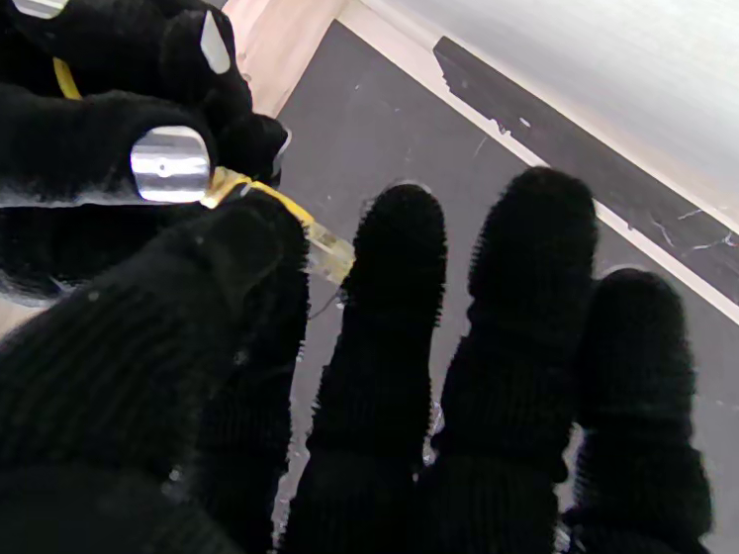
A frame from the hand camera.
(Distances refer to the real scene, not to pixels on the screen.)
- How far is the point at 467,210 from the point at 569,237? A rough figure will do. Use a full sentence.
- As the crow flies, the point at 467,210 to the point at 569,237 is 57 cm.
- How far is the point at 191,52 from the point at 85,191? A rough figure will do. Use a full sentence.
- As the crow flies, the point at 191,52 to the point at 85,191 is 6 cm.
- How far is the point at 515,159 from the point at 478,179? A rough figure will do. Use a full sentence.
- As the crow flies, the point at 515,159 to the point at 478,179 is 5 cm.
- Is the point at 569,237 at less than 4 cm from the camera?
- No.
- In this picture, how far from the camera is the point at 467,210? A rough figure will do. Use a full sentence.
- Along the camera's viewing axis, the point at 467,210 is 66 cm out.
- Estimate the camera's range to the point at 478,179. A rough figure will do. Use a full sentence.
- The point at 478,179 appears at a camera distance of 65 cm.
